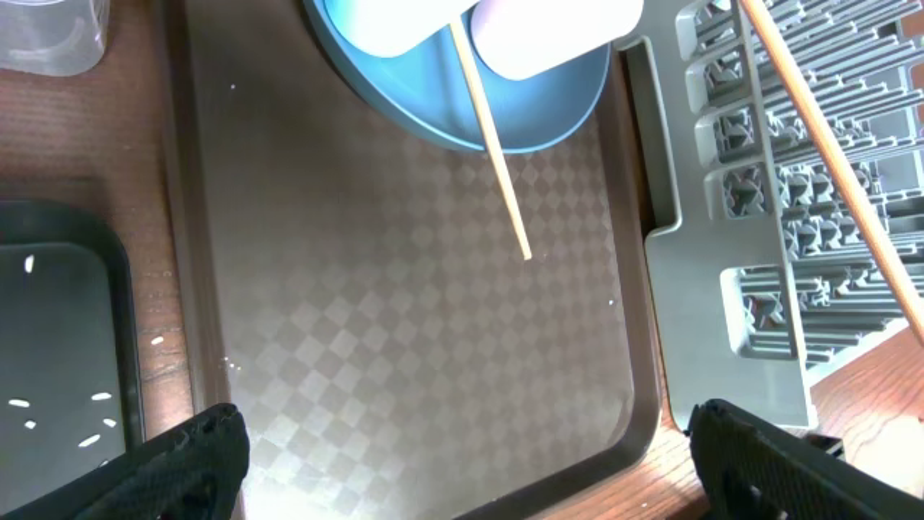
### How much approach distance remains between the fingertips and the black tray located at 68,348?
A. 0.7 in B. 1.5 in C. 3.2 in
C.

### sideways offset the black tray located at 68,348 vs gripper
A. 6.2 in left B. 6.2 in right
A.

